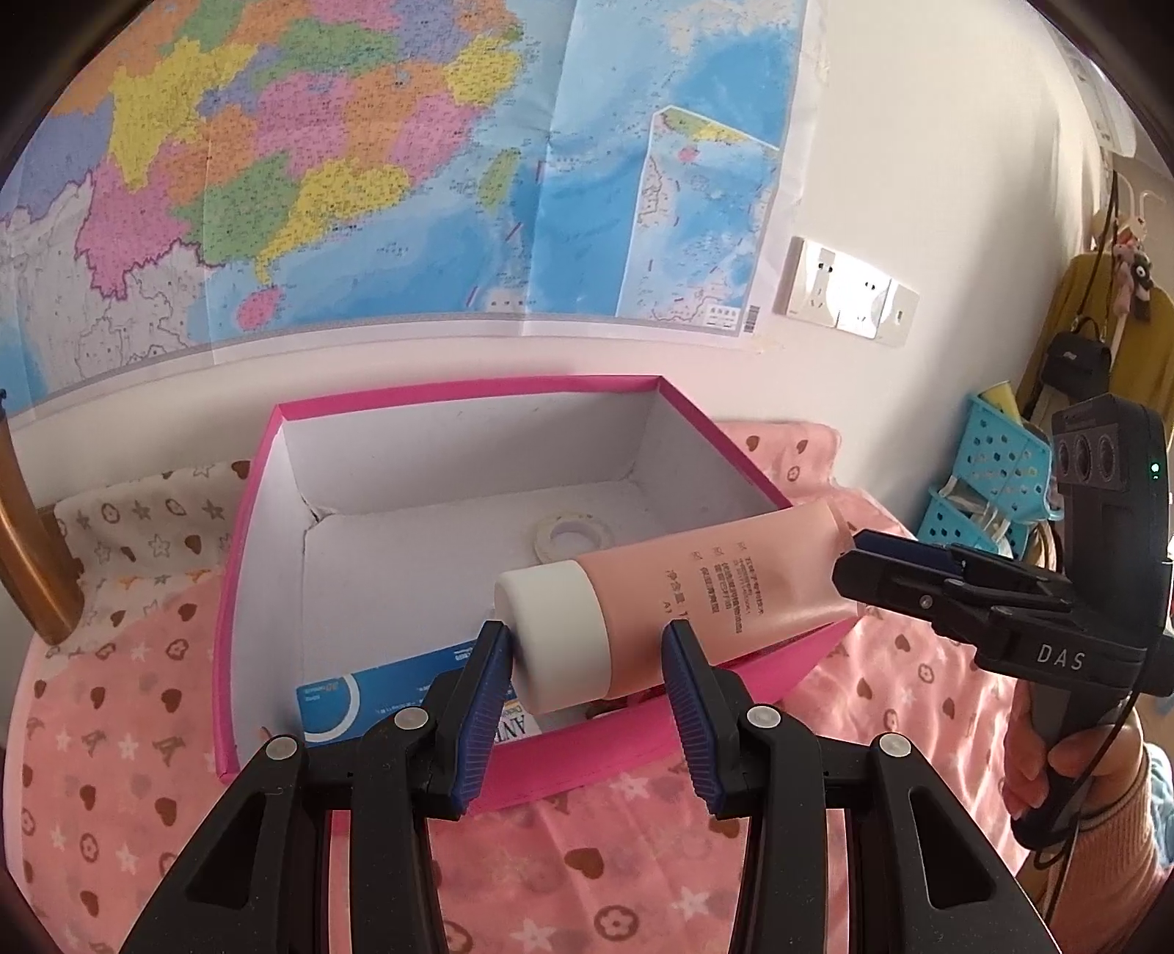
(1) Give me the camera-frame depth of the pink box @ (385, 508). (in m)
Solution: About 0.330 m from the camera.
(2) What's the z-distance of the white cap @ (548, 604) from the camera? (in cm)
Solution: 11.6 cm, roughly.
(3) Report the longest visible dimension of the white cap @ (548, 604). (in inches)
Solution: Somewhere around 1.6 in.
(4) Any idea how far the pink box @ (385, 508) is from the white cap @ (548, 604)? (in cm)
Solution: approx 26.3 cm
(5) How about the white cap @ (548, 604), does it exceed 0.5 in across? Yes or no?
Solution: Yes
